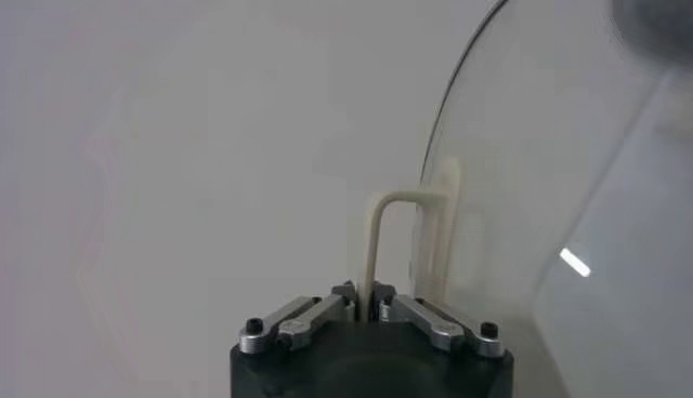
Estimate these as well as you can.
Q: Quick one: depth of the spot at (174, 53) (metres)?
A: 0.499 metres
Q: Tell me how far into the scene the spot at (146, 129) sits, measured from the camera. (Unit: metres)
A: 0.537 metres
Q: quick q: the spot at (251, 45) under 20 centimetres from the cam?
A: no
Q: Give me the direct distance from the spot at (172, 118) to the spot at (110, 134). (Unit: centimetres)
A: 9.6 centimetres
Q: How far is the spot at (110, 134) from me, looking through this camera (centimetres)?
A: 53.2 centimetres
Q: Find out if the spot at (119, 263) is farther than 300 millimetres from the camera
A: yes
